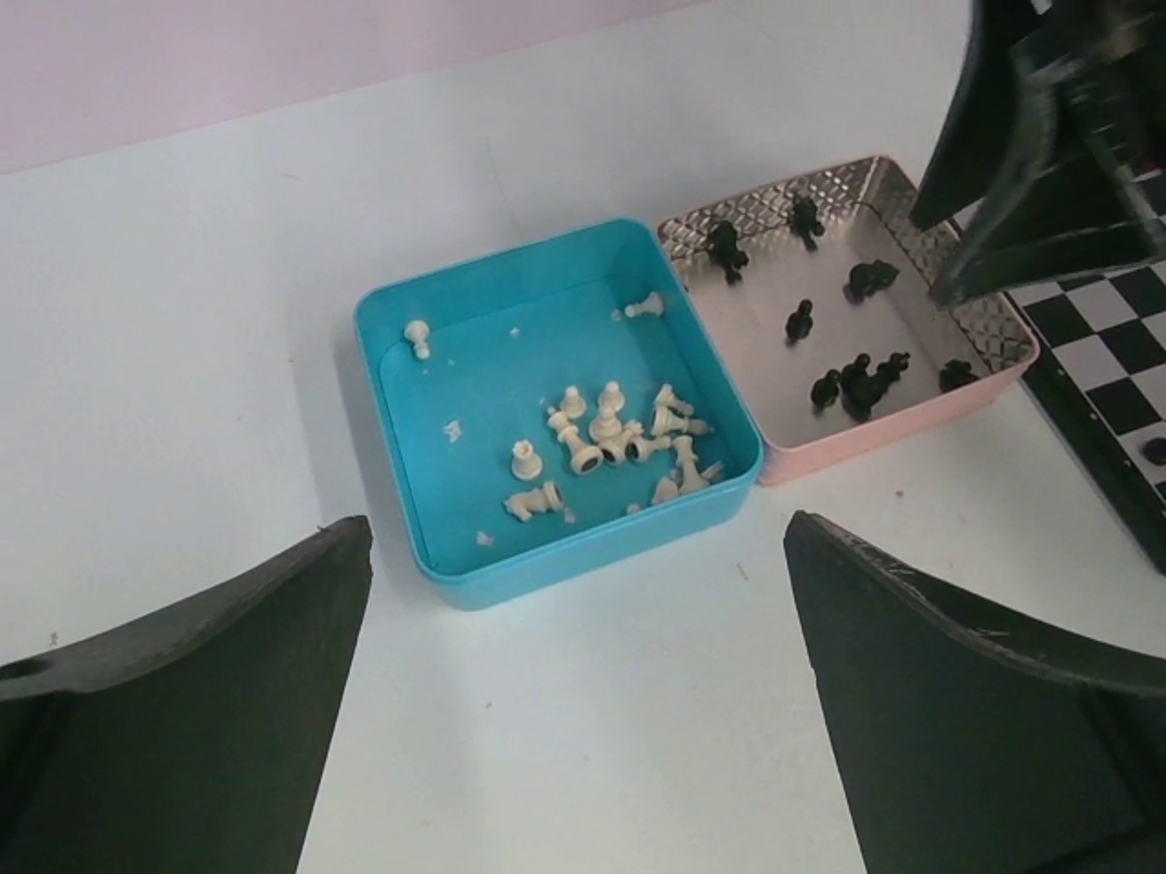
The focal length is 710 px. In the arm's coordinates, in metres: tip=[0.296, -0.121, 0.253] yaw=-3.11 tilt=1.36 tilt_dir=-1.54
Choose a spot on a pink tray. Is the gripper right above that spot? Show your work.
Pink tray: at (864, 195)
Going straight down, the gripper lands at: (601, 693)
Offset right in the image ≈ 0.187 m
Offset up in the image ≈ 0.320 m
Image right, in the arm's axes = (cos(yaw), sin(yaw)) = (cos(-3.11), sin(-3.11)) = (-1.000, -0.032)
Image up, in the arm's axes = (-sin(yaw), cos(yaw)) = (0.032, -1.000)
Move = offset right · image right + offset up · image up = 0.187 · (-1.000, -0.032) + 0.320 · (0.032, -1.000) = (-0.177, -0.326) m
Target = tip + move = (0.296, -0.121) + (-0.177, -0.326) = (0.119, -0.447) m
Length of the move = √((-0.177)² + (-0.326)²) = 0.371 m
Lined up (within 0.02 m)? 0.371 ≥ 0.02, so no
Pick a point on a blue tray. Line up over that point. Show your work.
Blue tray: at (529, 323)
Going straight down, the gripper lands at: (601, 693)
Offset right in the image ≈ -0.043 m
Offset up in the image ≈ 0.227 m
Image right, in the arm's axes = (cos(yaw), sin(yaw)) = (cos(-3.11), sin(-3.11)) = (-1.000, -0.032)
Image up, in the arm's axes = (-sin(yaw), cos(yaw)) = (0.032, -1.000)
Move = offset right · image right + offset up · image up = -0.043 · (-1.000, -0.032) + 0.227 · (0.032, -1.000) = (0.050, -0.226) m
Target = tip + move = (0.296, -0.121) + (0.050, -0.226) = (0.346, -0.347) m
Length of the move = √(0.050² + (-0.226)²) = 0.231 m
Lined up to begin with (within 0.02 m)? 0.231 ≥ 0.02, so no
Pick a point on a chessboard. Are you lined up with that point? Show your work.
Chessboard: at (1095, 377)
Going straight down, the gripper lands at: (601, 693)
Offset right in the image ≈ 0.298 m
Offset up in the image ≈ 0.171 m
Image right, in the arm's axes = (cos(yaw), sin(yaw)) = (cos(-3.11), sin(-3.11)) = (-1.000, -0.032)
Image up, in the arm's axes = (-sin(yaw), cos(yaw)) = (0.032, -1.000)
Move = offset right · image right + offset up · image up = 0.298 · (-1.000, -0.032) + 0.171 · (0.032, -1.000) = (-0.293, -0.181) m
Target = tip + move = (0.296, -0.121) + (-0.293, -0.181) = (0.003, -0.302) m
Length of the move = √((-0.293)² + (-0.181)²) = 0.344 m
Lined up (within 0.02 m)? 0.344 ≥ 0.02, so no
